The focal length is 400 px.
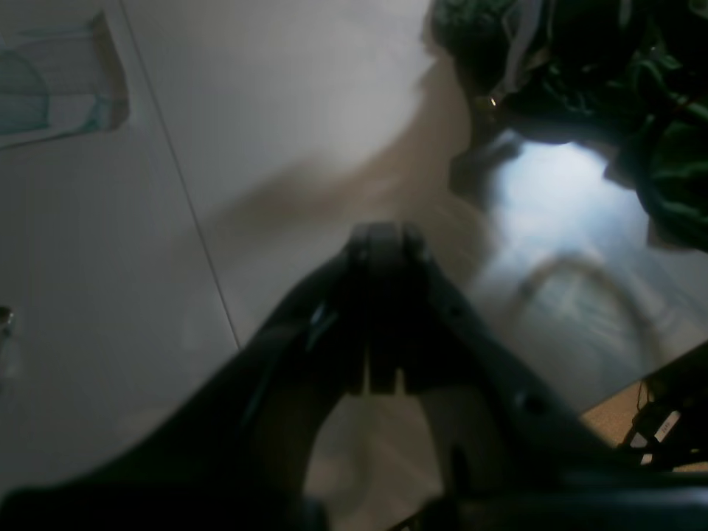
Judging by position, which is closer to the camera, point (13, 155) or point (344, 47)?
point (13, 155)

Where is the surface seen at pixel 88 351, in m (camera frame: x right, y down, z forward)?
(-0.143, 0.047, 0.226)

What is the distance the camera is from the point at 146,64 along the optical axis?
32.5 centimetres

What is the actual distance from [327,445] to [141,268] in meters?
0.151

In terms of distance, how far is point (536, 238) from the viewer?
0.921ft

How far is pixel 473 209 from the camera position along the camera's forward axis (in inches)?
11.34

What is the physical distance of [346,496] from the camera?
202 millimetres

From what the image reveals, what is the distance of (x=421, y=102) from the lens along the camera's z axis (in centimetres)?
33.3

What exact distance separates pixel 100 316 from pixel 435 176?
0.766 feet

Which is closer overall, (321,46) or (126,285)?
(126,285)

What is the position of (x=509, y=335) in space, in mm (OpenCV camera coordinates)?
(99, 44, 247)

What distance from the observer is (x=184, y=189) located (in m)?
0.277

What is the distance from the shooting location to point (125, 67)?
32.0 cm

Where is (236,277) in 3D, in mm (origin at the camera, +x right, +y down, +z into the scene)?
(-71, 8, 252)

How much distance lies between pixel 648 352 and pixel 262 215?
271 mm

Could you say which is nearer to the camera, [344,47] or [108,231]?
[108,231]

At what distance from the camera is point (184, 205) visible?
0.888 ft

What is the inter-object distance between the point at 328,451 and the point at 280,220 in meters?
0.147

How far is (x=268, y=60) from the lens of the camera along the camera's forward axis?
1.118 ft

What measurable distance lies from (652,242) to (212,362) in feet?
1.048

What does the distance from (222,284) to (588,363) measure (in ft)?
0.765
